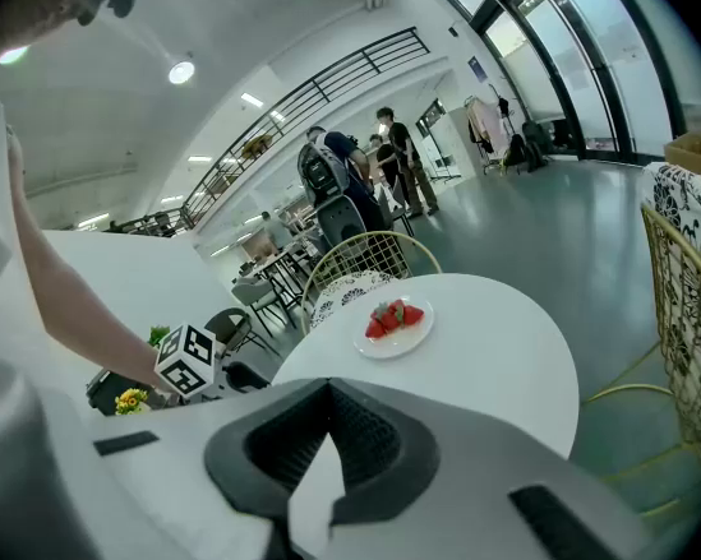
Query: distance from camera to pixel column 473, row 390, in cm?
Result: About 17.8 centimetres.
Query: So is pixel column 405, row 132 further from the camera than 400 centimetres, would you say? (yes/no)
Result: no
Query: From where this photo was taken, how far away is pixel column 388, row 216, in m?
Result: Estimated at 1.781 metres.
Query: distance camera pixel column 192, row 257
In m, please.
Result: 3.067 metres from the camera.
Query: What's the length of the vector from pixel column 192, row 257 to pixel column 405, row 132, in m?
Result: Somewhere around 4.374 metres.
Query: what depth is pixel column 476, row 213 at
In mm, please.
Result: Depth: 2248 millimetres.
